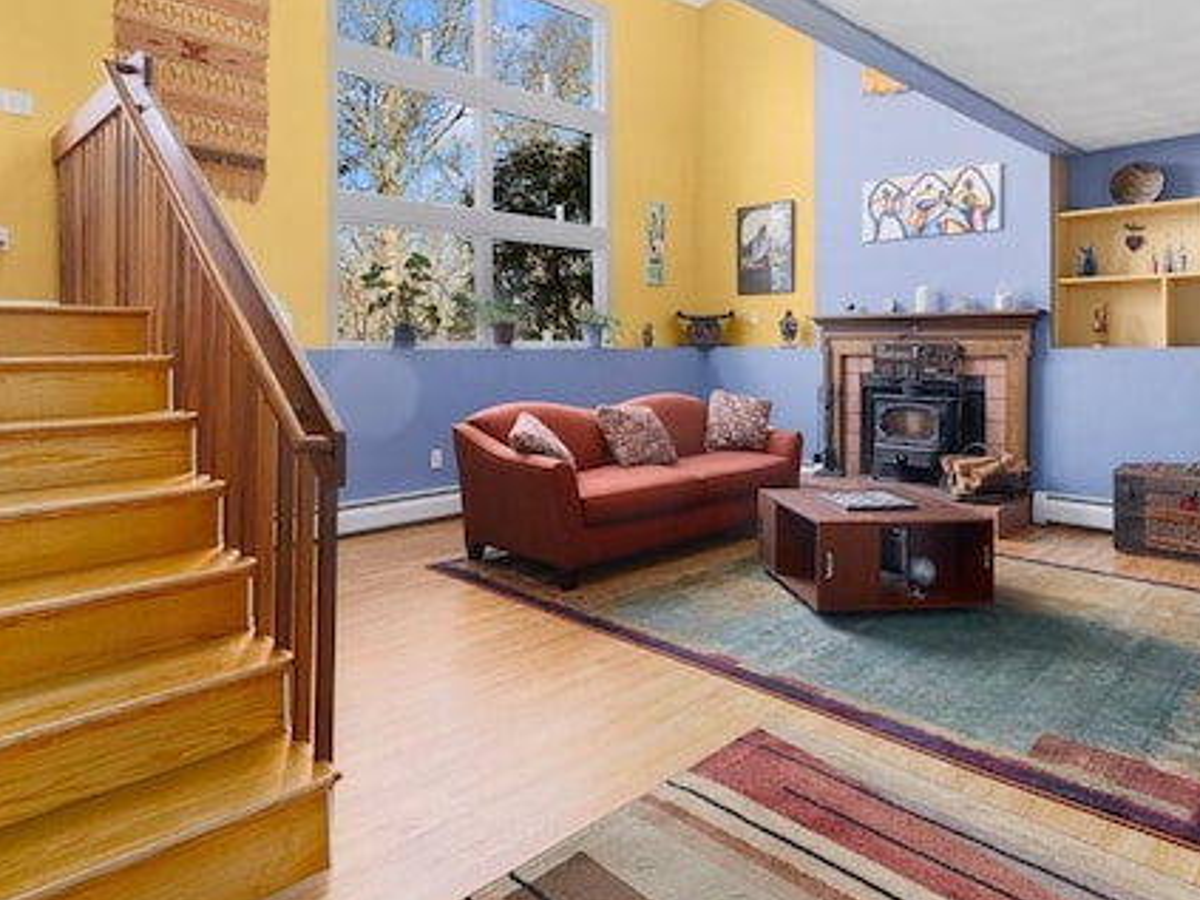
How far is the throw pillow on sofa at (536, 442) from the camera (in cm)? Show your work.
Edges: (508, 430), (575, 461)
Actual size ≈ 37.1 cm
Apparent size = √((575 − 508)² + (461 − 430)²) = 74 px
Focal length ≈ 830 px
Depth = focal length × actual size / apparent size = 830 × 37.1 / 74 = 416.1 cm
